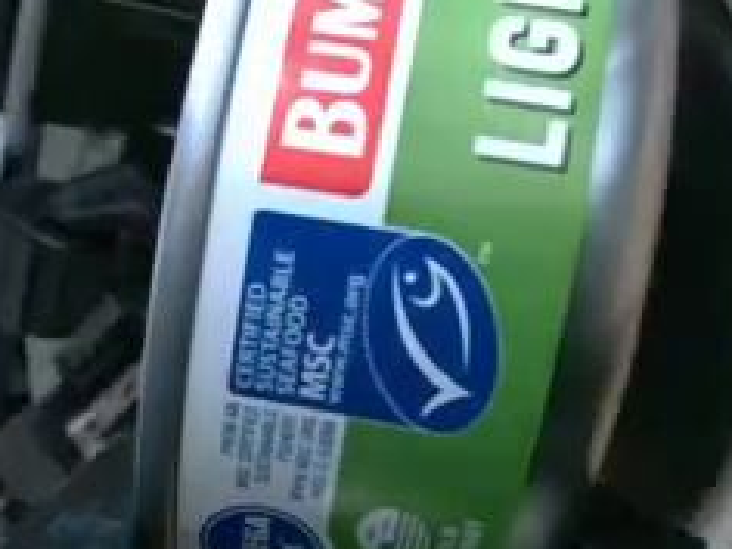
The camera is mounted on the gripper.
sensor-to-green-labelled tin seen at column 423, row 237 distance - 0.076 meters
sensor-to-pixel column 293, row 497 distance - 0.082 meters
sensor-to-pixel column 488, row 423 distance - 0.078 meters
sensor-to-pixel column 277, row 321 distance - 0.077 meters
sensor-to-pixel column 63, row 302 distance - 0.517 meters
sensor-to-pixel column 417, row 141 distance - 0.077 meters
